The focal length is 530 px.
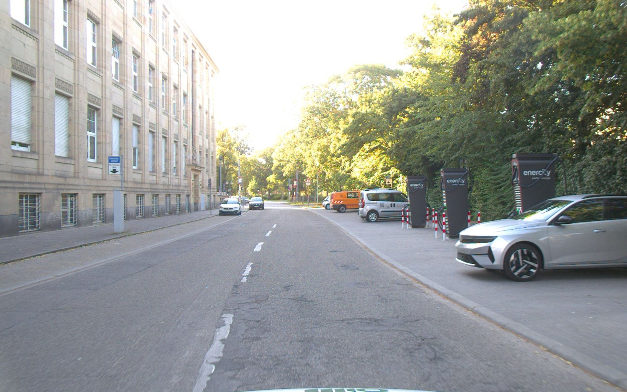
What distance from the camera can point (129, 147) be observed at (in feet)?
102

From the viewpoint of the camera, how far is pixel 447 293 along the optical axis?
338 inches

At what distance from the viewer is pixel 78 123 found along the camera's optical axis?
24.3m

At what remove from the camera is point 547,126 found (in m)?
20.3

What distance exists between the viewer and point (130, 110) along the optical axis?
3137cm

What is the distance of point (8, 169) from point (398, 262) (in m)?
14.2

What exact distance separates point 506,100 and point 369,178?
34.7 m

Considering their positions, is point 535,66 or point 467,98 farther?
point 467,98

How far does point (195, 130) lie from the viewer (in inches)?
1982

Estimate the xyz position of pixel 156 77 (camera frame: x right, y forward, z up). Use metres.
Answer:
(-11.46, 37.30, 7.74)

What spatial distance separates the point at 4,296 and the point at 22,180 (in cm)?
1201

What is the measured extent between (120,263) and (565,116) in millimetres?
14162

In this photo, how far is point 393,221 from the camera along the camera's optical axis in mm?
30934

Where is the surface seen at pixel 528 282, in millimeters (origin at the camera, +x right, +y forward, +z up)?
(3572, 8957, -1457)

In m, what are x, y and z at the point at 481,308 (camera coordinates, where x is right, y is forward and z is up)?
(2.25, 7.31, -1.53)

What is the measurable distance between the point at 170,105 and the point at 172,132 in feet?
6.60

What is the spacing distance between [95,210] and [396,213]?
1662 cm

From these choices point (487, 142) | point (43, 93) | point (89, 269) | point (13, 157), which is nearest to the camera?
point (89, 269)

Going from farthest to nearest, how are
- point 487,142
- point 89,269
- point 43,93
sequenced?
1. point 487,142
2. point 43,93
3. point 89,269

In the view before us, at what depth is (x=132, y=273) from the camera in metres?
11.4

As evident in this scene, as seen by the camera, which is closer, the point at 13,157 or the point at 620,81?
the point at 620,81

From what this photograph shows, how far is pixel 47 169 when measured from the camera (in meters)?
21.3

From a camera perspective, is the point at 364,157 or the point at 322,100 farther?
the point at 322,100
